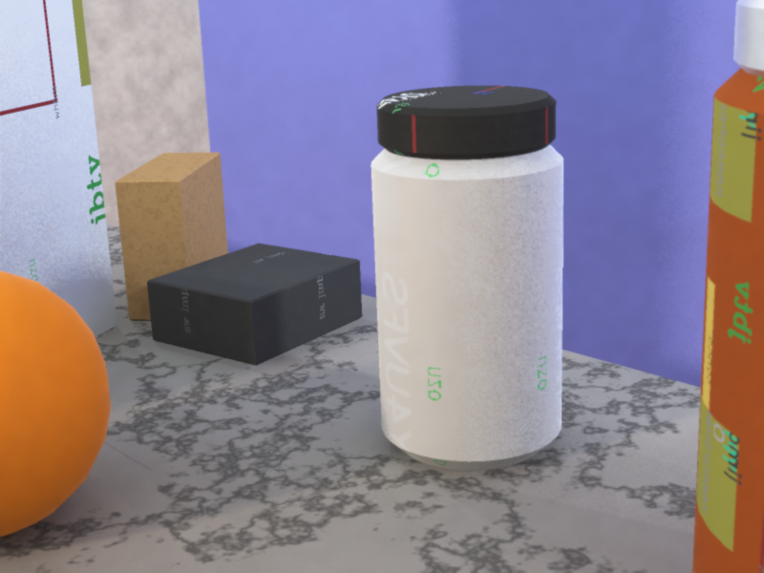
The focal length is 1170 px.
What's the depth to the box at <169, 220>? 20.2 inches.
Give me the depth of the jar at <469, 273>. 13.6 inches.
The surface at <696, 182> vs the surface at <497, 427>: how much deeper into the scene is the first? 9.3 inches.
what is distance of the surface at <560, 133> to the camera 25.7 inches.
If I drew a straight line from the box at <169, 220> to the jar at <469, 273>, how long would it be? 8.2 inches.
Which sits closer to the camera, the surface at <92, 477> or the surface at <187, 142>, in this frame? The surface at <92, 477>.
